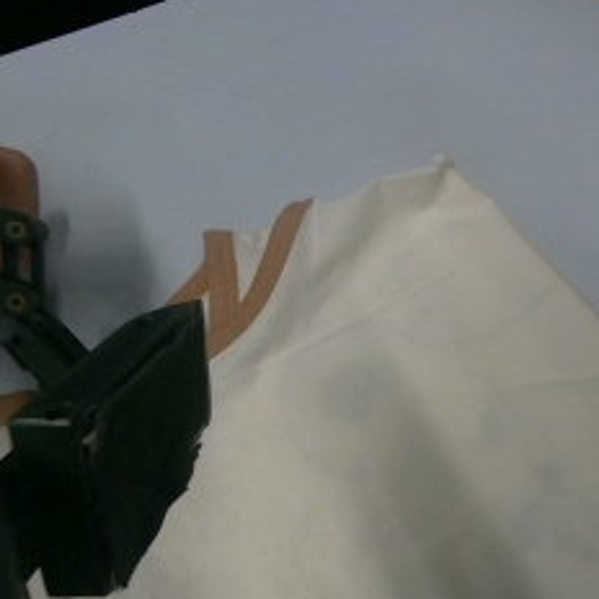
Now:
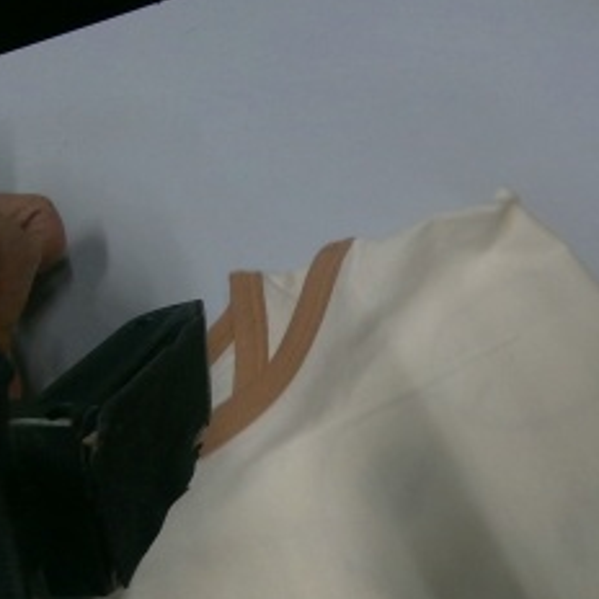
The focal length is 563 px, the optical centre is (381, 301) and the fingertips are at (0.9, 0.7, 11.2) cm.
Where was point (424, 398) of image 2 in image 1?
[373, 325]
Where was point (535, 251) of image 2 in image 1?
[467, 205]
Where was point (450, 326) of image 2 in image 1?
[395, 267]
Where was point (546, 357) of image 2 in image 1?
[474, 288]
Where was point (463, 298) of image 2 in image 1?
[407, 245]
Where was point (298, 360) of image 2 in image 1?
[264, 298]
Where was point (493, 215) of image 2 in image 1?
[432, 176]
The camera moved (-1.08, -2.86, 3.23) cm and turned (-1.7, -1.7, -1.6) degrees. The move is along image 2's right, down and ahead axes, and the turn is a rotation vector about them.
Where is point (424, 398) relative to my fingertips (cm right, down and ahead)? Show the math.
Same point in image 1: (373, 325)
Lens distortion: small
Corrected for the turn = (373, 325) rotated by (1.7, 1.7, 1.6) degrees = (389, 308)
Parallax in y = 308 − 398 = -90 px
Pixels from centre = 308 − 301 = 7 px
Depth = (focal length × move down − pixels from centre × move ahead) ÷ parallax = (563 × (-2.86) − 7 × 3.23) ÷ (-90) = (-1610.18 − 22.61) ÷ (-90) = -1632.79 ÷ (-90) = 18.1 cm
Right of the camera = (x − centre x) × depth ÷ focal length = (424 − 381) × 18.1 ÷ 563 = 1.4 cm
Down from the camera = (y − centre y) × depth ÷ focal length = (398 − 301) × 18.1 ÷ 563 = 3.1 cm
Offset = (right, down, depth) − fingertips = (1.4, 3.1, 18.1) − (0.9, 0.7, 11.2) = (0.5, 2.4, 6.9) cm
Is that point where the fingertips would close? no
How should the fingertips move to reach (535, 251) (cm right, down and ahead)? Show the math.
Same point in image 1: (467, 205)
Lens distortion: small
Corrected for the turn = (467, 205) rotated by (1.7, 1.7, 1.6) degrees = (488, 190)
Parallax in y = 190 − 251 = -61 px
Pixels from centre = 190 − 301 = -111 px
Depth = (focal length × move down − pixels from centre × move ahead) ÷ parallax = (563 × (-2.86) − (-111) × 3.23) ÷ (-61) = (-1610.18 − (-358.53)) ÷ (-61) = -1251.65 ÷ (-61) = 20.5 cm
Right of the camera = (x − centre x) × depth ÷ focal length = (535 − 381) × 20.5 ÷ 563 = 5.6 cm
Down from the camera = (y − centre y) × depth ÷ focal length = (251 − 301) × 20.5 ÷ 563 = -1.8 cm
Offset = (right, down, depth) − fingertips = (5.6, -1.8, 20.5) − (0.9, 0.7, 11.2) = (4.7, -2.5, 9.3) cm
Is that point where the fingertips would close? no
